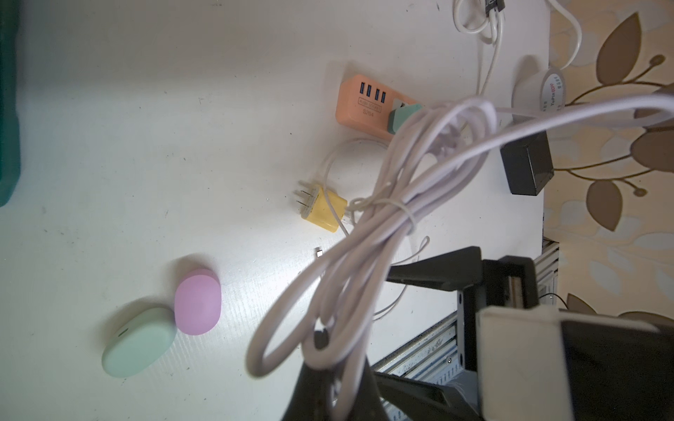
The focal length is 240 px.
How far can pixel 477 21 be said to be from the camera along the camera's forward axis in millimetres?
376

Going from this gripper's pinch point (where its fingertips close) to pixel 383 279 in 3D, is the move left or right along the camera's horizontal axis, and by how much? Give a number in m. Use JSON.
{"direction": "right", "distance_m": 0.017}

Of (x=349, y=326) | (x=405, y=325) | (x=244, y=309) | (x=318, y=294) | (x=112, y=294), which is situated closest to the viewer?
(x=349, y=326)

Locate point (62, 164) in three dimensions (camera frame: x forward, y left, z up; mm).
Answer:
(194, 226, 35)

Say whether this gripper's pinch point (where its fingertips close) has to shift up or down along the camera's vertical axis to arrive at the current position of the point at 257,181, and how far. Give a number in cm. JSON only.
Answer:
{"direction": "up", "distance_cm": 8.0}

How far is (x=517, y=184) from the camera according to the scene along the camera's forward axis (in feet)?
1.517

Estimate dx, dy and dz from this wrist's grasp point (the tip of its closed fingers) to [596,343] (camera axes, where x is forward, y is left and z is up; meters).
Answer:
(-0.029, -0.073, 0.015)

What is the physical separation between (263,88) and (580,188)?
2.392ft

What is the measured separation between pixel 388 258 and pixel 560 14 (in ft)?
2.199

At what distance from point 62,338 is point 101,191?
0.421ft

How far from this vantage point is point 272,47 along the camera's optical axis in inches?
9.96

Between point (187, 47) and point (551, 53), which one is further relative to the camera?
point (551, 53)

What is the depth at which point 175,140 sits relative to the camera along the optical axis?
0.225 meters

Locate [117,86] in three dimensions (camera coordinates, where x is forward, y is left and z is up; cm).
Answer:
(20.3, 18.9, 10.0)

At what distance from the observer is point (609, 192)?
0.516 meters

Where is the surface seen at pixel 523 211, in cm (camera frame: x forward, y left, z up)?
(51.5, -41.2, -0.2)

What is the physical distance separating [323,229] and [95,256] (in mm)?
223

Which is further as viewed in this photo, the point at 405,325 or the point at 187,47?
the point at 405,325

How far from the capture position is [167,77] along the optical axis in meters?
0.217

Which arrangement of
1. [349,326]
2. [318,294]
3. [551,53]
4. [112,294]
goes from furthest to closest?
1. [551,53]
2. [112,294]
3. [318,294]
4. [349,326]

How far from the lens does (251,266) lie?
27.3 centimetres

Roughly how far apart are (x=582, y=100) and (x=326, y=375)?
0.759m

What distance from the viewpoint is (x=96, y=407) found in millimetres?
227

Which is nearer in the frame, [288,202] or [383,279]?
[383,279]

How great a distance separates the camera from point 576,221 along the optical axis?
1.889ft

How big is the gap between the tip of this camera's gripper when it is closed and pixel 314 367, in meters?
0.024

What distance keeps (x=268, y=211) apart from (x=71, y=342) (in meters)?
0.204
